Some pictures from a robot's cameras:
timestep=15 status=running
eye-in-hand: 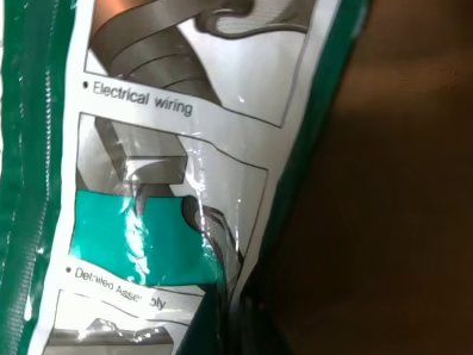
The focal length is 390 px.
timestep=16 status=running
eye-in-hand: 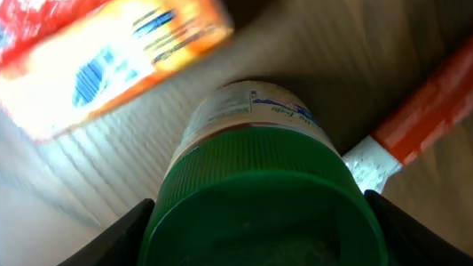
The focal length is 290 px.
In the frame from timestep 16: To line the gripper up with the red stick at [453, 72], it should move 9.5cm to the right and 3.3cm up.
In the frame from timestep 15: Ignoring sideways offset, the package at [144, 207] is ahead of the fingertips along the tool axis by 0.8cm.
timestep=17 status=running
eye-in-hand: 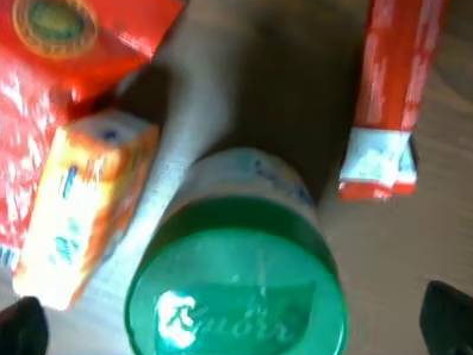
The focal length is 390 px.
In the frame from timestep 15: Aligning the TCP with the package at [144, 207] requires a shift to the left.
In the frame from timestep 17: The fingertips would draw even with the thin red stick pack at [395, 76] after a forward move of 8.5cm.
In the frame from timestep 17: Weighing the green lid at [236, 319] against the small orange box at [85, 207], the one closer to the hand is the green lid.
